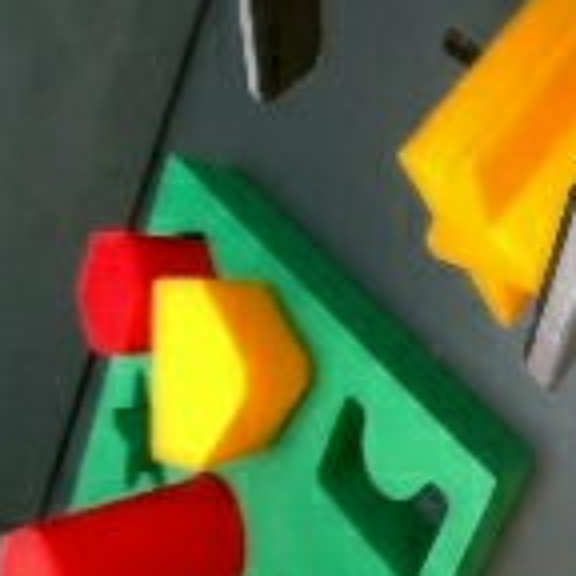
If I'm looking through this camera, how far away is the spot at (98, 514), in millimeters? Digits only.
288
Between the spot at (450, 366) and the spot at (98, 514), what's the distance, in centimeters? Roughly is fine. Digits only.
17
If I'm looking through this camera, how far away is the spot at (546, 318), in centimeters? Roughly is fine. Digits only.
12
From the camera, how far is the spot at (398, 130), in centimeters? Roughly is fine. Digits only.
33
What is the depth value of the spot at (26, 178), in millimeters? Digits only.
449
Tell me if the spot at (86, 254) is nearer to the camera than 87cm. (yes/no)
Yes.
